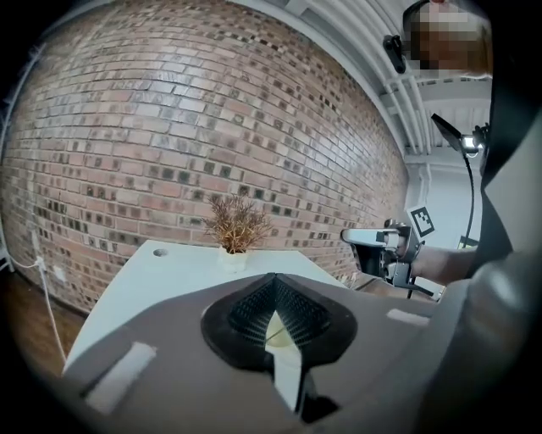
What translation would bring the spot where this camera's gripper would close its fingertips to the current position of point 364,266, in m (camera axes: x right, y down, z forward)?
(0.178, 0.053, 0.106)

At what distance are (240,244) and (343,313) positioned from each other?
37.2 centimetres

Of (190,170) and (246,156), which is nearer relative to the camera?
(190,170)

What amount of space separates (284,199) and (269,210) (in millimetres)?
103

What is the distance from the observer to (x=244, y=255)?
1.390ft

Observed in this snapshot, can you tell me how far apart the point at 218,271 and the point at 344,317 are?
17.60 inches

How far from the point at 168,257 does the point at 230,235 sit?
27.0cm

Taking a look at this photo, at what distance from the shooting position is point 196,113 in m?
0.398

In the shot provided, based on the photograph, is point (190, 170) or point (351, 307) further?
point (190, 170)

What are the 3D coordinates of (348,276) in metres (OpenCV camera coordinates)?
(0.891, 0.738, 1.288)

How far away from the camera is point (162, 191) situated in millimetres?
414

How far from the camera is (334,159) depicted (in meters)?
0.781

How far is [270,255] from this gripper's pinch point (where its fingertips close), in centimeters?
55.5

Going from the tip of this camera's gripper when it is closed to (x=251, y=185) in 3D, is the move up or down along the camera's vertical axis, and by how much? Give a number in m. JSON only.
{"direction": "up", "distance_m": 0.188}

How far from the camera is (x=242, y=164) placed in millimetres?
539

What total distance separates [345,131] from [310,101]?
366mm

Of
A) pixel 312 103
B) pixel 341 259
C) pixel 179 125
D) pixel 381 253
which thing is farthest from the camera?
pixel 341 259

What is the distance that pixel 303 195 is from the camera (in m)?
0.726

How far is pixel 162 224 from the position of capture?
1.430 ft

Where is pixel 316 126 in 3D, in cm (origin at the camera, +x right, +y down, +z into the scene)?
(26.4, -53.0, 66.5)

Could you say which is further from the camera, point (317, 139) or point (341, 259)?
point (341, 259)

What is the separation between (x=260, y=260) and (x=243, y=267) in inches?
5.36

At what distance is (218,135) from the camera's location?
0.463 metres

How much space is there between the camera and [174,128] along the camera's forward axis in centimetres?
37.9

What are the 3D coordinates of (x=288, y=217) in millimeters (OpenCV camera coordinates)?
(88, 18, 711)

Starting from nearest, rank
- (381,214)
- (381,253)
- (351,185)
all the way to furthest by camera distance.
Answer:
(381,253) → (351,185) → (381,214)

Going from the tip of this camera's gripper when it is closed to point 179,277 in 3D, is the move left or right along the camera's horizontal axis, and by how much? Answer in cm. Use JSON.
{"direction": "left", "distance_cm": 28.6}
